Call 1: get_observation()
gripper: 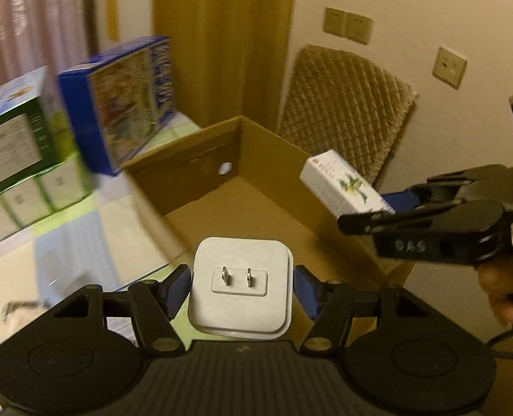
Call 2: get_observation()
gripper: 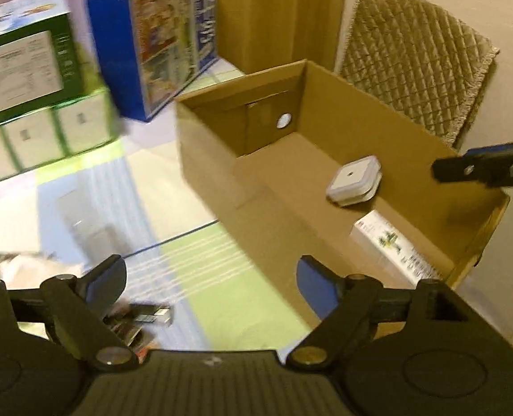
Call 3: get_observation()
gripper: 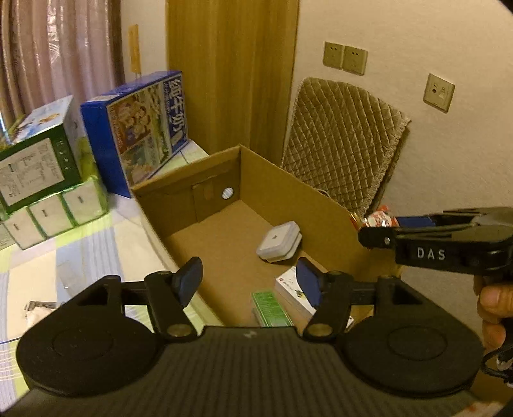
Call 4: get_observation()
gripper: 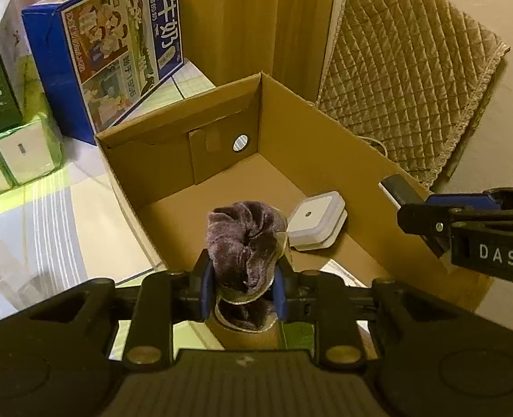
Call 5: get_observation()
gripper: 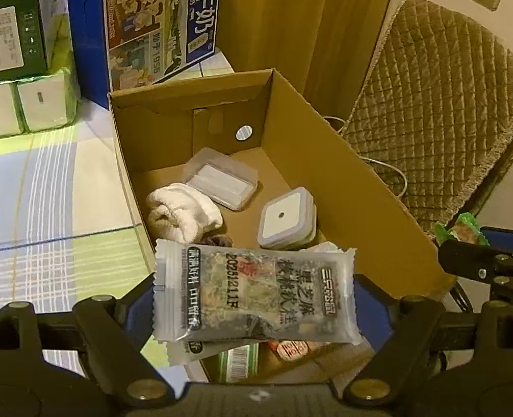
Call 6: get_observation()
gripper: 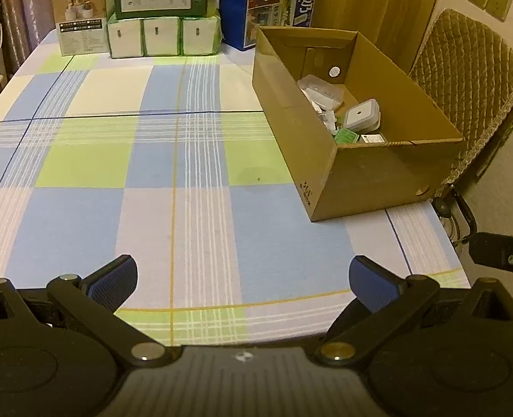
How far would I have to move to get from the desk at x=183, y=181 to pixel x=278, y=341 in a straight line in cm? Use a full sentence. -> Pixel x=278, y=341 lies at a distance from the desk at x=183, y=181 of about 25.2 cm.
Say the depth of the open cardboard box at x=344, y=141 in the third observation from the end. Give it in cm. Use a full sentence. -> The depth of the open cardboard box at x=344, y=141 in the third observation from the end is 33.5 cm.
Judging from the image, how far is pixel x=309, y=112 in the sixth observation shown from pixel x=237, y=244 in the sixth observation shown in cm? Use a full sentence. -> The straight-line distance between pixel x=309, y=112 in the sixth observation shown and pixel x=237, y=244 in the sixth observation shown is 18.1 cm.
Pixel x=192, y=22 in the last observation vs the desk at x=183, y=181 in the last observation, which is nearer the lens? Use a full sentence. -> The nearer to the camera, of pixel x=192, y=22 in the last observation and the desk at x=183, y=181 in the last observation, is the desk at x=183, y=181 in the last observation.
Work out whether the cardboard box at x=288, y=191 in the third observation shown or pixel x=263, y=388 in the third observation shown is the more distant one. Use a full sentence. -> Looking at the cardboard box at x=288, y=191 in the third observation shown and pixel x=263, y=388 in the third observation shown, the one further back is the cardboard box at x=288, y=191 in the third observation shown.
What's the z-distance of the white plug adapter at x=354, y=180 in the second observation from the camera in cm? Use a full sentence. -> The distance between the camera and the white plug adapter at x=354, y=180 in the second observation comes out to 40.5 cm.
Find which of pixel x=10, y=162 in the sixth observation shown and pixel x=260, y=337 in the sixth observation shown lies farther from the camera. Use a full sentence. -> Comparing how far pixel x=10, y=162 in the sixth observation shown and pixel x=260, y=337 in the sixth observation shown are from the camera, the farther is pixel x=10, y=162 in the sixth observation shown.
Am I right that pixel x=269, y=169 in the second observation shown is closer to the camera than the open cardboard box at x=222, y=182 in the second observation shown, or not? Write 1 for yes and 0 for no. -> 0
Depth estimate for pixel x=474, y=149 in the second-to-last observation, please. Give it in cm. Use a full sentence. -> From where the picture was taken, pixel x=474, y=149 in the second-to-last observation is about 66.4 cm away.
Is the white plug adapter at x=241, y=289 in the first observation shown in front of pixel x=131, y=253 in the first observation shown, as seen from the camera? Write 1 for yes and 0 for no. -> 1
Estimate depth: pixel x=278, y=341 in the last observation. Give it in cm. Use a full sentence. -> Pixel x=278, y=341 in the last observation has a depth from the camera of 32.9 cm.
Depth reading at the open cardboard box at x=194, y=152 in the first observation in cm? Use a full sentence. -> The picture puts the open cardboard box at x=194, y=152 in the first observation at a depth of 38.5 cm.
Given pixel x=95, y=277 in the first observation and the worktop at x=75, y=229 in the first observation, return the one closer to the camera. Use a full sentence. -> Of the two, pixel x=95, y=277 in the first observation and the worktop at x=75, y=229 in the first observation, the one nearest the camera is pixel x=95, y=277 in the first observation.
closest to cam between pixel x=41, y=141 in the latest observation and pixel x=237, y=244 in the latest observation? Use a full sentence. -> Between pixel x=237, y=244 in the latest observation and pixel x=41, y=141 in the latest observation, the nearer to the camera turns out to be pixel x=237, y=244 in the latest observation.
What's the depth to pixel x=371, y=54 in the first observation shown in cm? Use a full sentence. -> The depth of pixel x=371, y=54 in the first observation shown is 62.6 cm.
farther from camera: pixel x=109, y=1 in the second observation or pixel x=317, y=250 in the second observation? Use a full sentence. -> For pixel x=109, y=1 in the second observation versus pixel x=317, y=250 in the second observation, the deeper object is pixel x=109, y=1 in the second observation.
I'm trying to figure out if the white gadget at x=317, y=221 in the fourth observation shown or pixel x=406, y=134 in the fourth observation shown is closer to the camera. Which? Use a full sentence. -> Between pixel x=406, y=134 in the fourth observation shown and the white gadget at x=317, y=221 in the fourth observation shown, the nearer to the camera turns out to be the white gadget at x=317, y=221 in the fourth observation shown.
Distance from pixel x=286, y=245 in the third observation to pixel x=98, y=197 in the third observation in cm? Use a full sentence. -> Going straight from pixel x=98, y=197 in the third observation to pixel x=286, y=245 in the third observation covers 38.5 cm.
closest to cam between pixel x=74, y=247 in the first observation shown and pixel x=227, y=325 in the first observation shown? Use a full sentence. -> Measured from the camera, the closer of pixel x=74, y=247 in the first observation shown and pixel x=227, y=325 in the first observation shown is pixel x=227, y=325 in the first observation shown.
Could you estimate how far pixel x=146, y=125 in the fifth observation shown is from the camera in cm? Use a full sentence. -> The range from the camera to pixel x=146, y=125 in the fifth observation shown is 44.3 cm.
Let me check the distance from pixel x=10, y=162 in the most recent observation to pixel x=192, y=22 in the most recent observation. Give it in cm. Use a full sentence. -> The direct distance between pixel x=10, y=162 in the most recent observation and pixel x=192, y=22 in the most recent observation works out to 46.6 cm.
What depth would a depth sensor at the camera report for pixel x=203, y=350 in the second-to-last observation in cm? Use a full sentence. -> The distance between the camera and pixel x=203, y=350 in the second-to-last observation comes out to 13.1 cm.
